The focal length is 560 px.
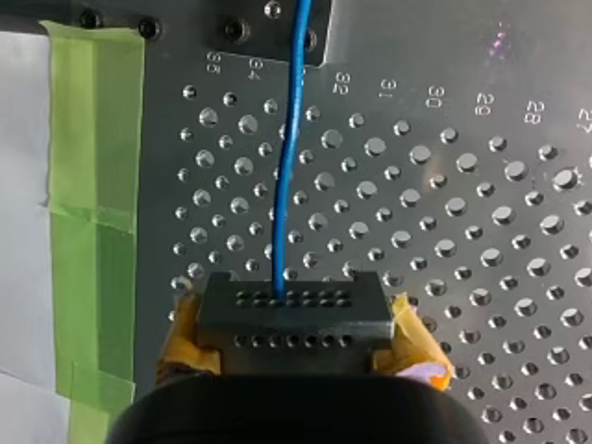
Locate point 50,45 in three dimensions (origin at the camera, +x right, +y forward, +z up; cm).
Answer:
(-11.9, 27.2, 8.6)

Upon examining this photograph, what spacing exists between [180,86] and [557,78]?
0.163 metres

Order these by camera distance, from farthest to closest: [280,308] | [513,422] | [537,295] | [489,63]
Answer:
[513,422], [537,295], [489,63], [280,308]

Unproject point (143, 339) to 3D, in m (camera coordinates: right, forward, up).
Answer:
(-0.086, 0.312, -0.067)

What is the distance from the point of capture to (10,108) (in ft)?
0.946

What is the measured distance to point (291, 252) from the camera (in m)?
0.276

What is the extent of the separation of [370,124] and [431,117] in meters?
0.026

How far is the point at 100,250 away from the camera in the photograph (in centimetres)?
30.1

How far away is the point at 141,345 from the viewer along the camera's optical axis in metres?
0.314

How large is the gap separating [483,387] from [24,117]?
0.881ft

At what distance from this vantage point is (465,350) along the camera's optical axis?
269 millimetres

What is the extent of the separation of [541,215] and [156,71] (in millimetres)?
186

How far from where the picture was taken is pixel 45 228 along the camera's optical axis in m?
0.305

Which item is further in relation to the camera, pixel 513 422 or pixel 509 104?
pixel 513 422

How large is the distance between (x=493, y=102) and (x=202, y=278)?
163mm

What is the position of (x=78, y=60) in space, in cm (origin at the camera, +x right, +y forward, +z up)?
(-10.5, 27.1, 7.8)

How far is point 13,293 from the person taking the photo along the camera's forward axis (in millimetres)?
324

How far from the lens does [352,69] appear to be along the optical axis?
0.800ft

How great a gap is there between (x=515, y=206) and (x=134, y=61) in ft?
0.611

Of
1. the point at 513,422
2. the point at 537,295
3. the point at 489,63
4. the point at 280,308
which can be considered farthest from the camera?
the point at 513,422

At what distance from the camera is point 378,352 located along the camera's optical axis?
11.7 centimetres

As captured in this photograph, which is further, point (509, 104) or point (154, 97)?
point (154, 97)

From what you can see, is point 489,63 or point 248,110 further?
point 248,110
